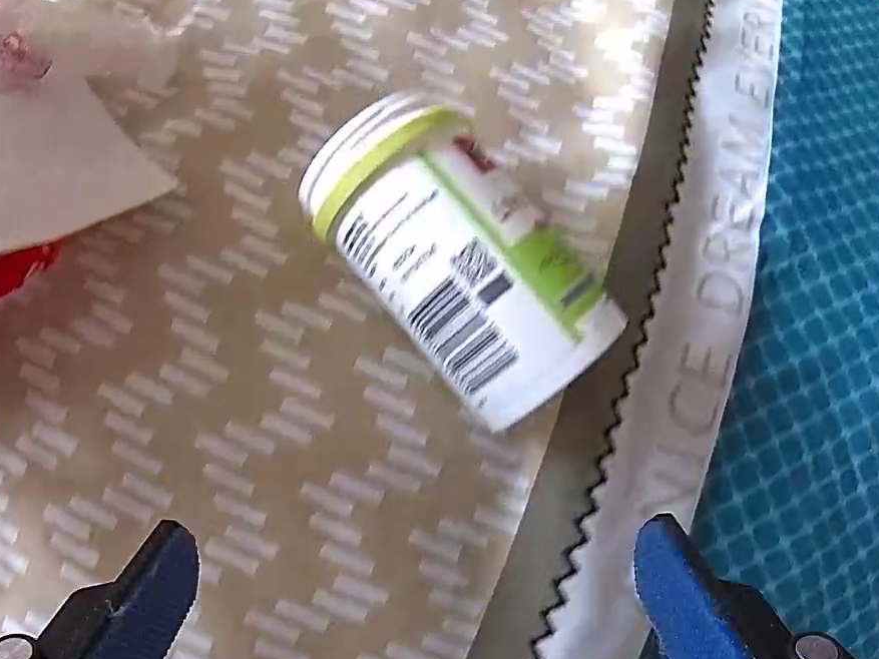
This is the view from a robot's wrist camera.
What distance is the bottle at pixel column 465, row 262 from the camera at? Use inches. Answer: About 6.7in.
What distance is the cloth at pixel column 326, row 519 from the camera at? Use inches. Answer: About 7.5in.
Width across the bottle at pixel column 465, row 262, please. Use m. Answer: About 0.053m.
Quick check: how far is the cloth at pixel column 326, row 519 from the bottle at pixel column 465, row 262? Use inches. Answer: About 3.6in.
